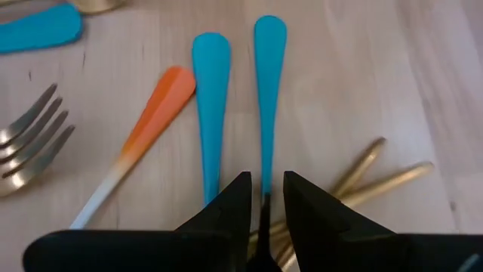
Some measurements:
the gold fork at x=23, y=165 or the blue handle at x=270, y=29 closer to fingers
The blue handle
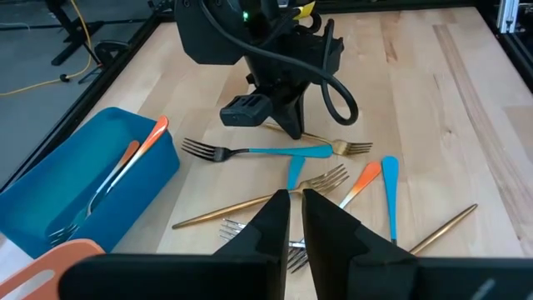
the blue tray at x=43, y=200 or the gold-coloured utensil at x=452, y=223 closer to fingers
The gold-coloured utensil
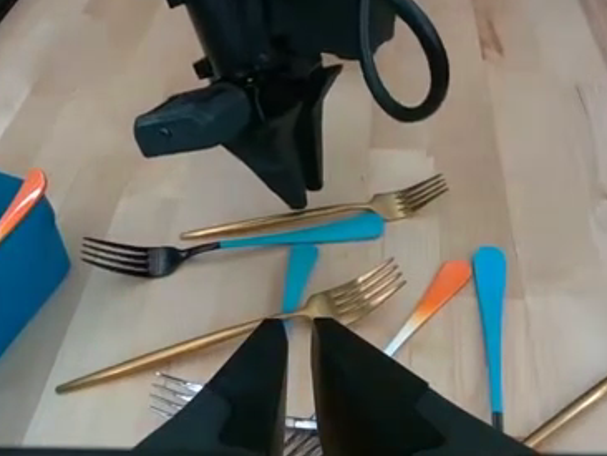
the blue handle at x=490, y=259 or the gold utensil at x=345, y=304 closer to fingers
The gold utensil
